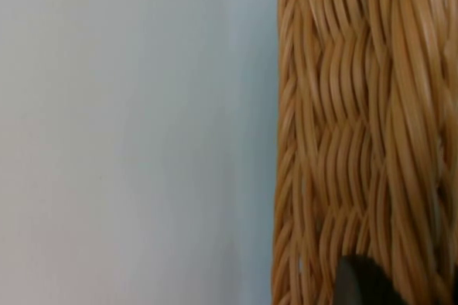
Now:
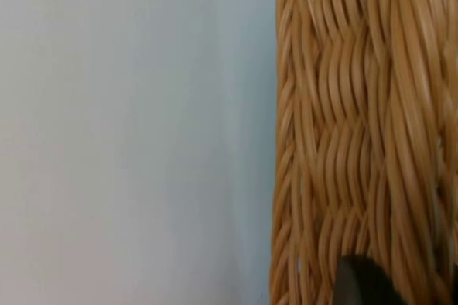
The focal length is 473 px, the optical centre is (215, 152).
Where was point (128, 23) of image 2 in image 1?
out of view
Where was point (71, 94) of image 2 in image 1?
[79, 52]
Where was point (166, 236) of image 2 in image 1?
[175, 198]
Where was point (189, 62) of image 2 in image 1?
[197, 22]
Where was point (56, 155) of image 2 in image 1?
[66, 114]
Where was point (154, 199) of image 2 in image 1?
[163, 161]
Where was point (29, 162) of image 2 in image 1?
[39, 121]
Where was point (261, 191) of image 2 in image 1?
[267, 155]
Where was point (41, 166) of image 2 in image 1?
[51, 125]
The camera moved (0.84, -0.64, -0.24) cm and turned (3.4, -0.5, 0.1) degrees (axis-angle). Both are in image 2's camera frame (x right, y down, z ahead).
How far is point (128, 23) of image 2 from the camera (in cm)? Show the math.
In image 1: out of view, so can't triangulate
Depth ≈ 29.2 cm
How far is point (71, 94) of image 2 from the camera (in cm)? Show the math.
In image 1: (79, 52)
Lens distortion: small
Corrected for the turn = (79, 52) rotated by (-3.4, 0.5, -0.1) degrees = (85, 81)
Disparity in x = 85 - 71 = 14 px
Pixels from centre = 85 - 215 = -130 px
Depth = (focal length · move right - pixels from centre · move ahead) / disparity = (473 · 0.84 - (-130) · (-0.24)) / 14 = (397.32 - 31.2) / 14 = 366.12 / 14 = 26.2 cm
